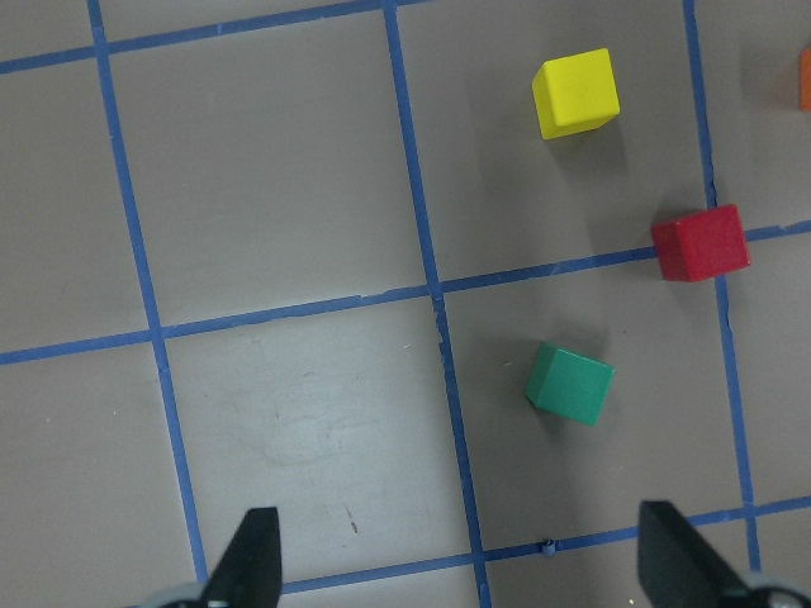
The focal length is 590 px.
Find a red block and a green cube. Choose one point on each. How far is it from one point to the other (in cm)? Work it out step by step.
Red block: at (700, 246), depth: about 44.5 cm
Green cube: at (570, 383), depth: about 44.8 cm
Offset in the image plane: about 14.3 cm
Depth offset = 44.8 - 44.5 = 0.3 cm
Distance = sqrt(offset in the image plane^2 + depth offset^2) = sqrt(14.3^2 + 0.3^2) = 14.3 cm
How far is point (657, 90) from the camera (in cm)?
48.5
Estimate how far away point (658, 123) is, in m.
0.49
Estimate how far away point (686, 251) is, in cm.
44.6
